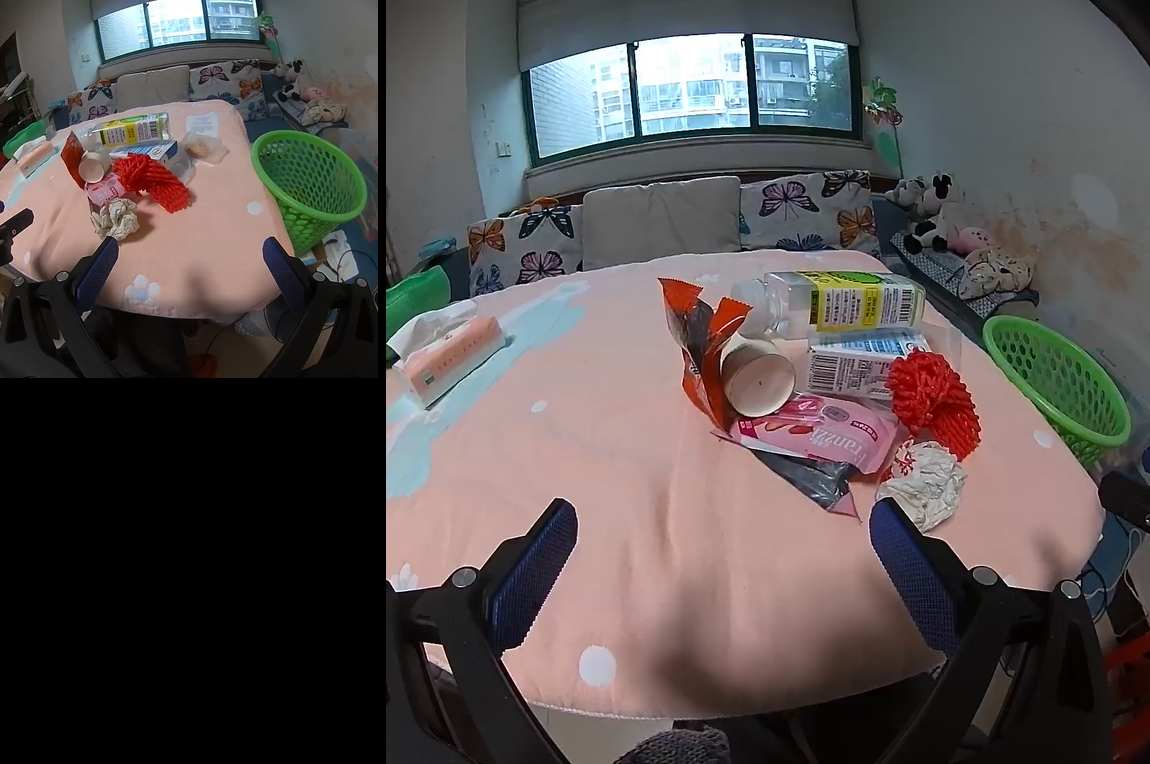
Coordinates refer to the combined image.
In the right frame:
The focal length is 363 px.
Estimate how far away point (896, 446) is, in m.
0.26
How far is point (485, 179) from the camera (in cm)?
120.8
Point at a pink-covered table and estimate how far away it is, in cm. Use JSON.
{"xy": [614, 471], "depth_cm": 26.0}
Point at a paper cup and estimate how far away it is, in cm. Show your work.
Location: (756, 376)
Edges: (728, 403), (783, 354)
Size in the image = sqrt((783 - 728)^2 + (403 - 354)^2) = 74 px
Physical size ≈ 5.3 cm
Depth = focal length * physical size / size in the image = 363 * 5.3 / 74 = 26.0 cm
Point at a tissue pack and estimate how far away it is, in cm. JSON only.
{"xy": [448, 359], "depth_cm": 36.7}
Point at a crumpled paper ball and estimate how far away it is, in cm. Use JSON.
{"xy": [922, 479], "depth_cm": 18.7}
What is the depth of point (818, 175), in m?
1.15
